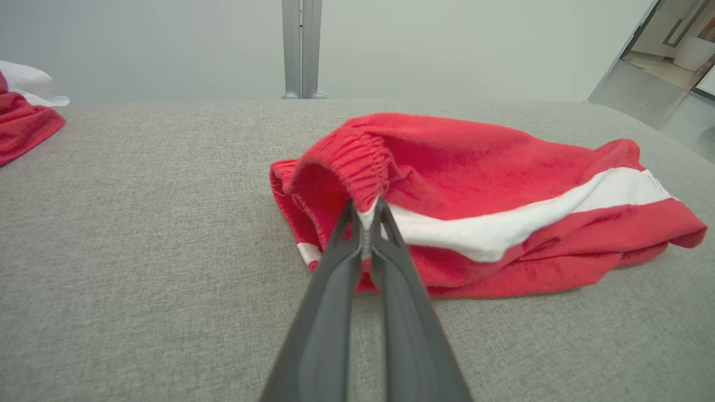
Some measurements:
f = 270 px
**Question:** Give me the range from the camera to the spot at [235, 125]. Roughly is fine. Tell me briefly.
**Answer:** 26 cm.

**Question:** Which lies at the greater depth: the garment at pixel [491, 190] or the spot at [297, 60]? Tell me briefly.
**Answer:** The spot at [297, 60] is further away.

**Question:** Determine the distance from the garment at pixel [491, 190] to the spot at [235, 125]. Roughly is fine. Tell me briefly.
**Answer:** Roughly 23 cm in a straight line.

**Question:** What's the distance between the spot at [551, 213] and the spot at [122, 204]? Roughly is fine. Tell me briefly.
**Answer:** Best guess: 27 cm.

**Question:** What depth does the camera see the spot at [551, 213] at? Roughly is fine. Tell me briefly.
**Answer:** It's 16 cm away.

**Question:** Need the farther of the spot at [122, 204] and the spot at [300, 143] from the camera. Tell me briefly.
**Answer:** Farther: the spot at [300, 143]

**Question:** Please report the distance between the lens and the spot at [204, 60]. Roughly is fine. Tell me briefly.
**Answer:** Estimated at 53 cm.

